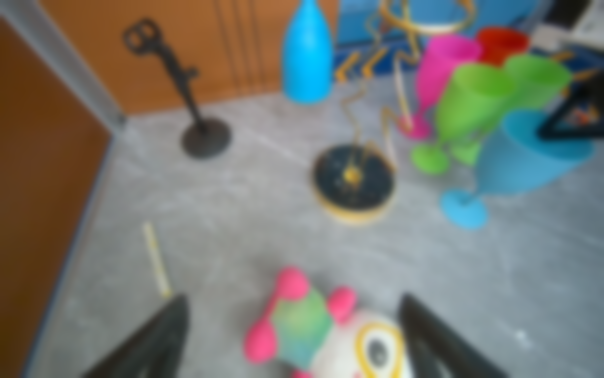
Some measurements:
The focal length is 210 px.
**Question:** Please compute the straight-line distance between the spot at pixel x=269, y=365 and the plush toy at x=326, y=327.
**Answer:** 102 mm

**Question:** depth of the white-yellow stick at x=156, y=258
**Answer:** 348 mm

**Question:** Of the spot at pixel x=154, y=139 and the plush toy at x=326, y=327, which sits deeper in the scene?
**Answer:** The spot at pixel x=154, y=139

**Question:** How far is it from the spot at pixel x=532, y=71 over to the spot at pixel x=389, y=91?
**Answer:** 274 mm

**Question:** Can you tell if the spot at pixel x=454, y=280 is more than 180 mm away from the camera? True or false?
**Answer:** True

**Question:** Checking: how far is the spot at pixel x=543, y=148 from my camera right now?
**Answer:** 285 mm

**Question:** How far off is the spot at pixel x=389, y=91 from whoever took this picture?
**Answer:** 576 mm

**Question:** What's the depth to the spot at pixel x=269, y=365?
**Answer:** 276 mm

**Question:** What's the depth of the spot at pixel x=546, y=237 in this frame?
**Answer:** 350 mm

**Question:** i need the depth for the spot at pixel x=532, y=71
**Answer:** 342 mm

